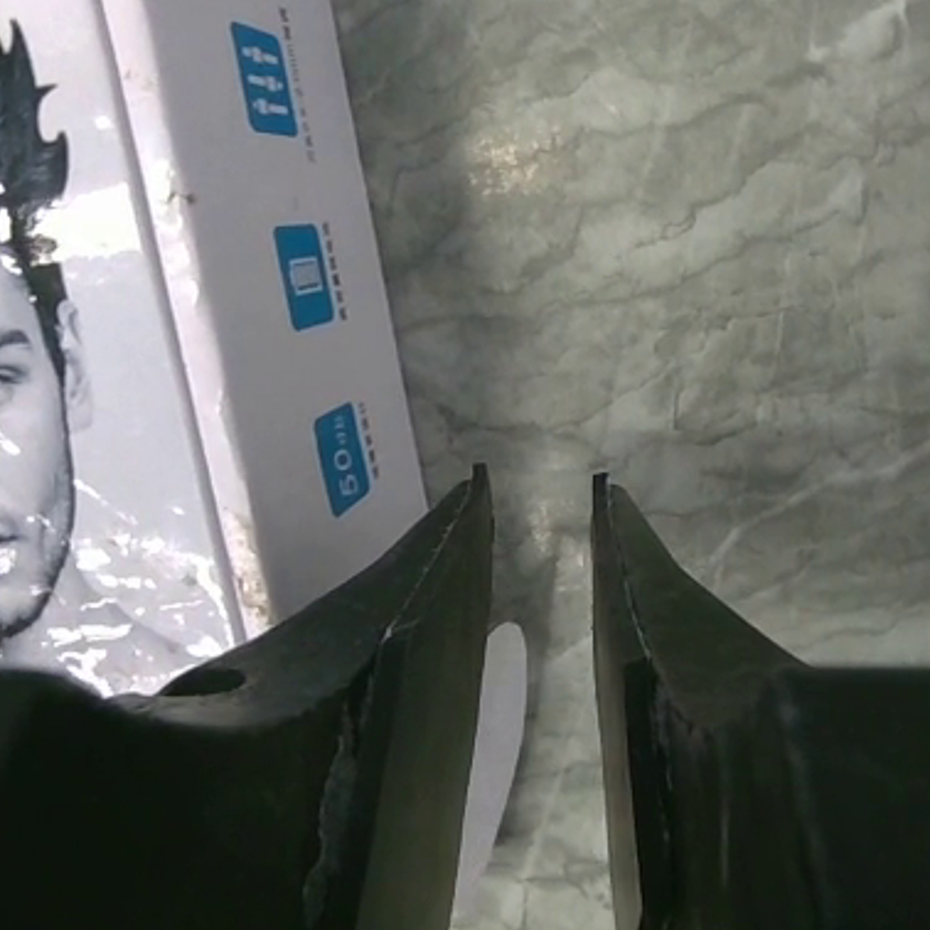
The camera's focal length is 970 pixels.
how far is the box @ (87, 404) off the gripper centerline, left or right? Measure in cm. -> 5.9 cm left
